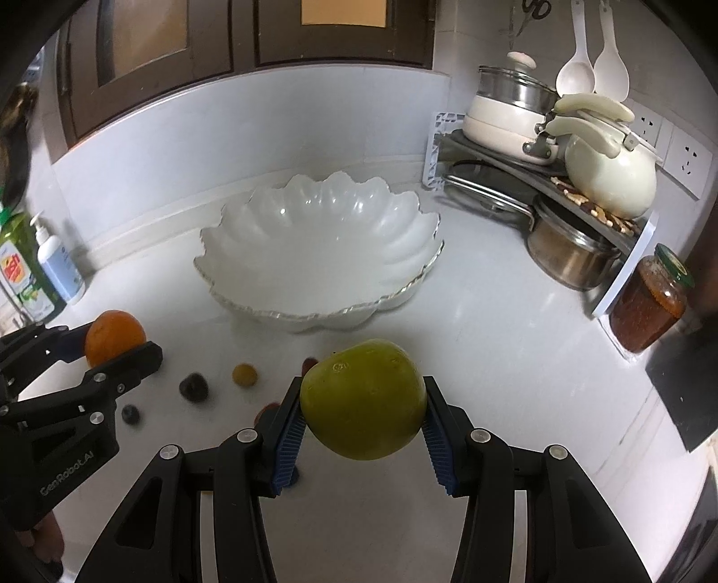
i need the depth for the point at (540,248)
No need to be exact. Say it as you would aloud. Thirty-five centimetres.
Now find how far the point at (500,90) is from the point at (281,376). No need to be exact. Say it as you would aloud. Forty-eight centimetres.
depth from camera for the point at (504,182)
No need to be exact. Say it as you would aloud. Forty-nine centimetres.
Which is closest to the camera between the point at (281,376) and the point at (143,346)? The point at (143,346).
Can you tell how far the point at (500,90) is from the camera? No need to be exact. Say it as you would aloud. Twenty-eight centimetres.
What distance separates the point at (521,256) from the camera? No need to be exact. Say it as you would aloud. Thirty-eight centimetres.
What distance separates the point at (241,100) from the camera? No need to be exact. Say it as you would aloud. Thirty-one centimetres.
